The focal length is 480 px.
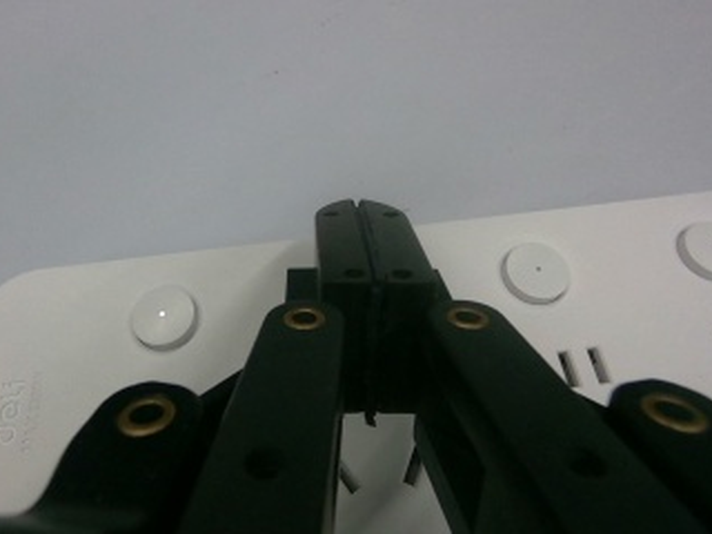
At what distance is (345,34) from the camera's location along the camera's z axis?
0.658ft

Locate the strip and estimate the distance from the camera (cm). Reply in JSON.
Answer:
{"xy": [633, 292], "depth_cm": 11.5}

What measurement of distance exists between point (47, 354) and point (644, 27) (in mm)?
242

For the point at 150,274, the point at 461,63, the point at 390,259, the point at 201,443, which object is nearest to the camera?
the point at 201,443

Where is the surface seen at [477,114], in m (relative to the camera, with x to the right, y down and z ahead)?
(0.044, -0.056, 0.181)

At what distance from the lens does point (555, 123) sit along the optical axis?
0.589 ft

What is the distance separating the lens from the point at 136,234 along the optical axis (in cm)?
15.4

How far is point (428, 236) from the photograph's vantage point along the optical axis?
0.120 metres

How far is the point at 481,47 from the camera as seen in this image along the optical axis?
0.649 feet

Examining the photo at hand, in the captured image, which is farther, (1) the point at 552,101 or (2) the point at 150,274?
(1) the point at 552,101

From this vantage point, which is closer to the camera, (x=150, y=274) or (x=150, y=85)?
(x=150, y=274)

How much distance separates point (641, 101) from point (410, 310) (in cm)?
15.9

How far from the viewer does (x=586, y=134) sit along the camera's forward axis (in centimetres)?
17.7

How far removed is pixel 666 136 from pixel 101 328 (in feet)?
0.628

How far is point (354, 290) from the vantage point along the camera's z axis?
7.9 cm

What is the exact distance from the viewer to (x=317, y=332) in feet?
0.234

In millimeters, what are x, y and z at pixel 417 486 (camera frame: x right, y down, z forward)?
(12, 42, 94)
